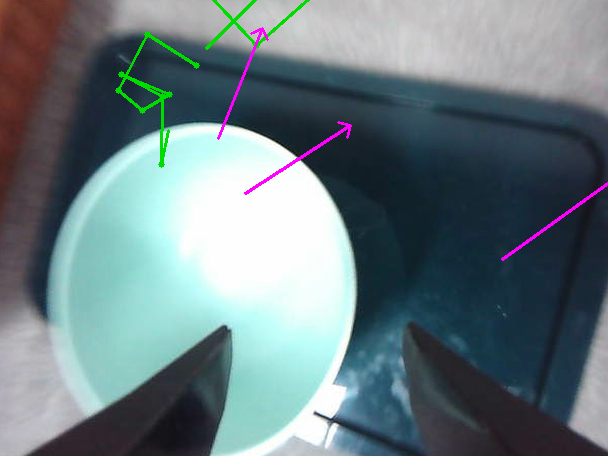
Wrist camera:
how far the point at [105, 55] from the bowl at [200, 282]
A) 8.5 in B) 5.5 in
B

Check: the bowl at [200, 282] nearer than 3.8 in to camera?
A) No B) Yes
A

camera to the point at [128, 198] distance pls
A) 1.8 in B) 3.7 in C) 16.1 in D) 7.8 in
D

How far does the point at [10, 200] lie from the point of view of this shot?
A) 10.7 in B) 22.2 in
A

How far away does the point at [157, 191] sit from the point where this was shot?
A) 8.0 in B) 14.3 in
A

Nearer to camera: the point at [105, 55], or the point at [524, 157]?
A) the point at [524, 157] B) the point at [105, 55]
A

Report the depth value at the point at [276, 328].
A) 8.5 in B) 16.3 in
A

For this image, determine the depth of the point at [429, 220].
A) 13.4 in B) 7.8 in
B

